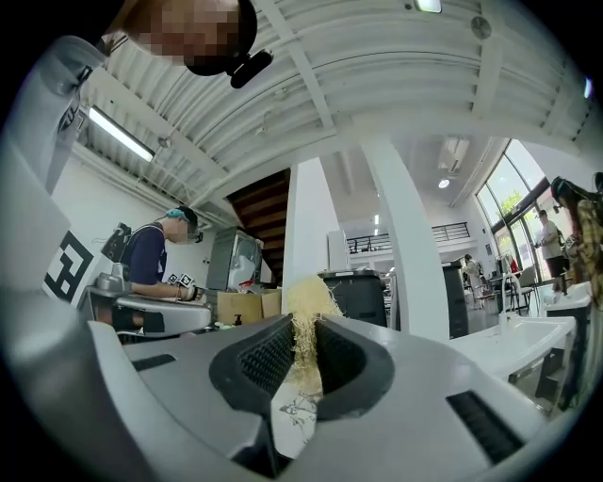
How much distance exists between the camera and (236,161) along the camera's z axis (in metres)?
2.131

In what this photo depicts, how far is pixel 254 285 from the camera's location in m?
1.684

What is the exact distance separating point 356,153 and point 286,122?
1835 millimetres

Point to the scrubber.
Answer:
(307,299)

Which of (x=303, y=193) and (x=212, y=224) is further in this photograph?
(x=212, y=224)

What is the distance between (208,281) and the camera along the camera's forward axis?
1976 millimetres

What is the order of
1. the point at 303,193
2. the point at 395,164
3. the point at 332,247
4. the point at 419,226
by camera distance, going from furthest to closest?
the point at 332,247 > the point at 303,193 > the point at 395,164 > the point at 419,226

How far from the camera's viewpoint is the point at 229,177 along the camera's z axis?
216.5 cm

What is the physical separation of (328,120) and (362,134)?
0.462 metres

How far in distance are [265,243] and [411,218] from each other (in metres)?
2.965

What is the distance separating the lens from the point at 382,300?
1045 mm

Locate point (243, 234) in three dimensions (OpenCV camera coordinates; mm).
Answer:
(-985, -144, 2186)

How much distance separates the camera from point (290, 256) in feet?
4.527

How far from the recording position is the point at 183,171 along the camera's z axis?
2.162 meters

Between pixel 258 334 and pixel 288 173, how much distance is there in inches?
98.89

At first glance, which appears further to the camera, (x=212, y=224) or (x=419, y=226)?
(x=212, y=224)

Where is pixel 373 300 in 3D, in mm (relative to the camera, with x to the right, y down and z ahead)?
(550, 455, 1027)

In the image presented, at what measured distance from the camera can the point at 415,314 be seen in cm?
61.2
